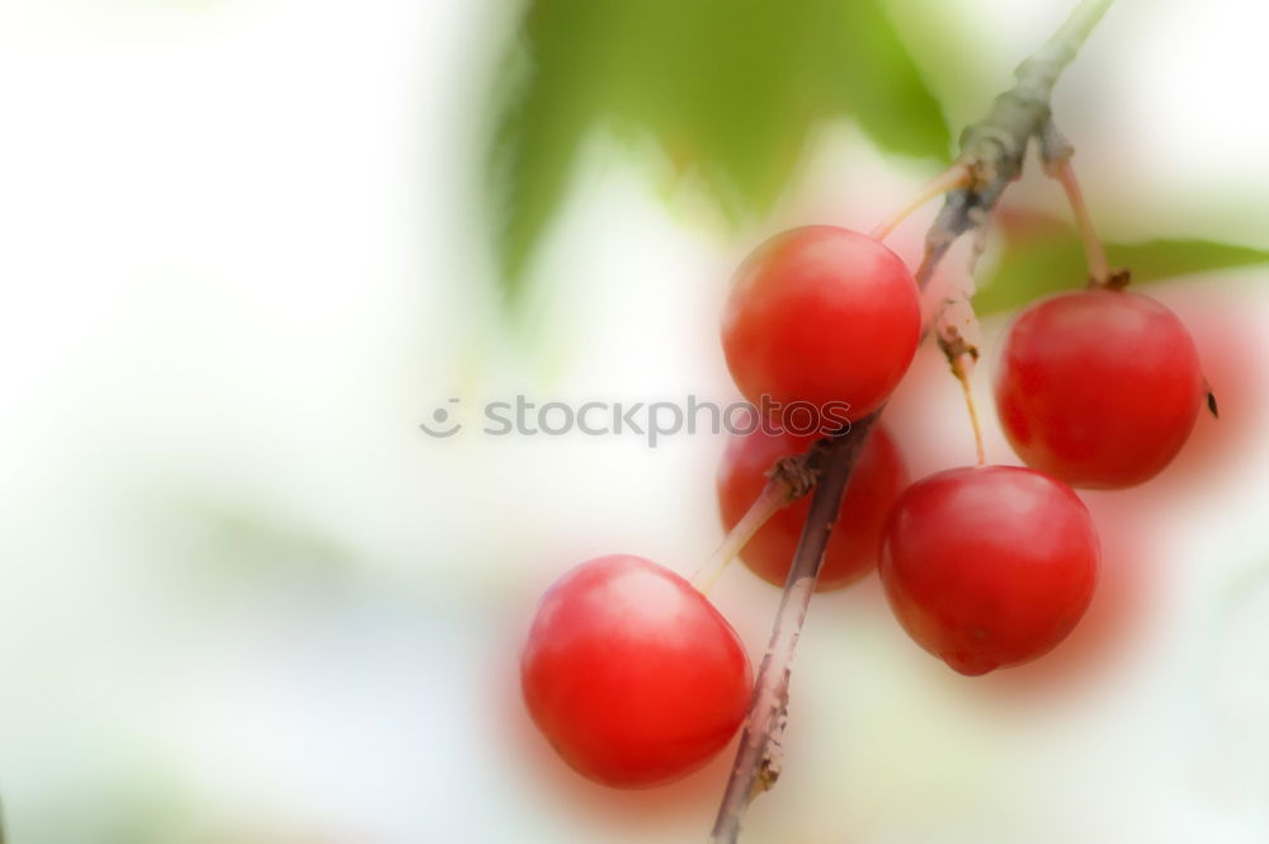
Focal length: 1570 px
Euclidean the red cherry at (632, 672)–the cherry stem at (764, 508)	1.6 centimetres
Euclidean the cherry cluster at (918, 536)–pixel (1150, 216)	3.6 centimetres
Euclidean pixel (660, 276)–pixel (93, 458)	4.7 centimetres
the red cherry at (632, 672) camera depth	9.8 centimetres
